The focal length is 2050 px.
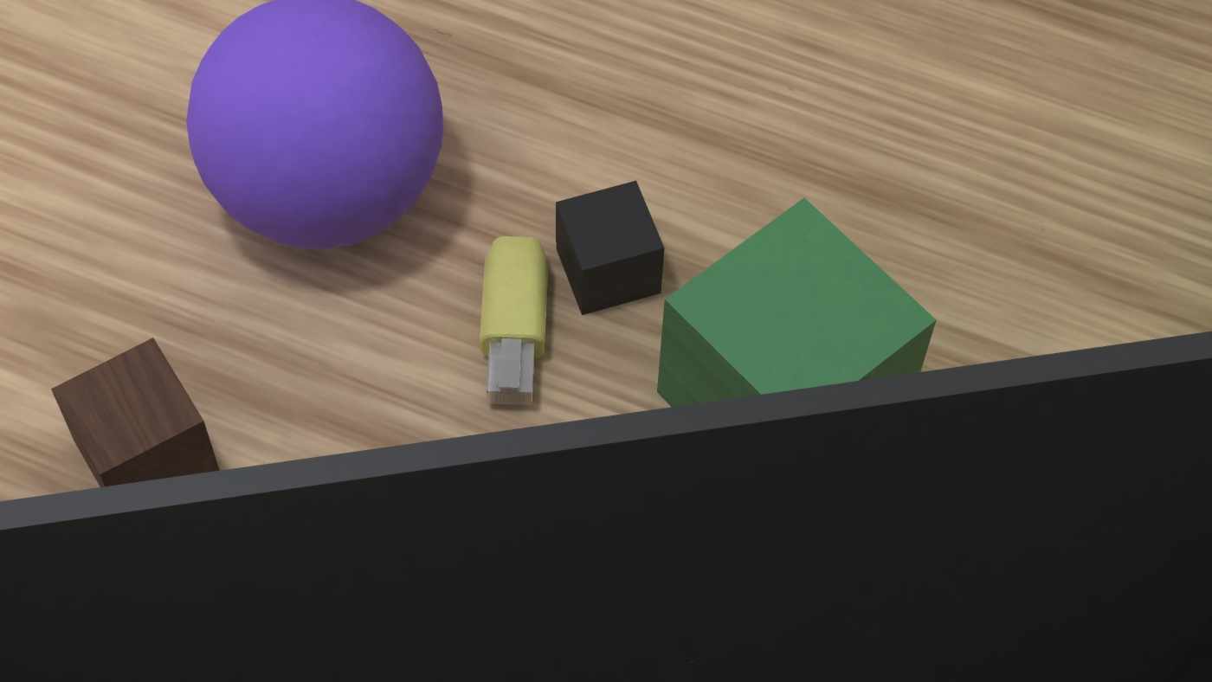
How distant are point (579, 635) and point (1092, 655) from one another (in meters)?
0.13

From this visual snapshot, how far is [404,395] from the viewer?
0.54 meters

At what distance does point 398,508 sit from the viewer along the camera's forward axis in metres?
0.34

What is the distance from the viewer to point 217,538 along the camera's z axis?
13.51 inches

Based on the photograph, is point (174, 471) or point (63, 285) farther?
point (63, 285)

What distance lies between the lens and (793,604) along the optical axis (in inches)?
16.21

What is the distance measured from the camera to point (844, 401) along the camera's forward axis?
34.2 centimetres

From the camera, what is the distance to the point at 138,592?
356mm

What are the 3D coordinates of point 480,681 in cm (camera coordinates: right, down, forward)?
(-2.6, 7.0, 41.9)

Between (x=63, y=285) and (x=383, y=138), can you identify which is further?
(x=63, y=285)

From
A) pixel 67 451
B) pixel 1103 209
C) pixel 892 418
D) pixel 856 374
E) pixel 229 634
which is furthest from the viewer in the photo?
pixel 1103 209

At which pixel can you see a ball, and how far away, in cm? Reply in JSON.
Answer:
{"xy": [314, 121], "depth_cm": 50.5}

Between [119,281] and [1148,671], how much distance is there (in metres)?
0.28

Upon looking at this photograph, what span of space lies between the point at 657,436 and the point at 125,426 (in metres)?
0.20

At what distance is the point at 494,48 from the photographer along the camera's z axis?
1.948 feet

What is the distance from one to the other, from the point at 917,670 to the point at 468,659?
0.11 m

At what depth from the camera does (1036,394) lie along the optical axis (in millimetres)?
348

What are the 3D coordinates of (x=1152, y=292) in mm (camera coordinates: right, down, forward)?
(148, -13, 555)
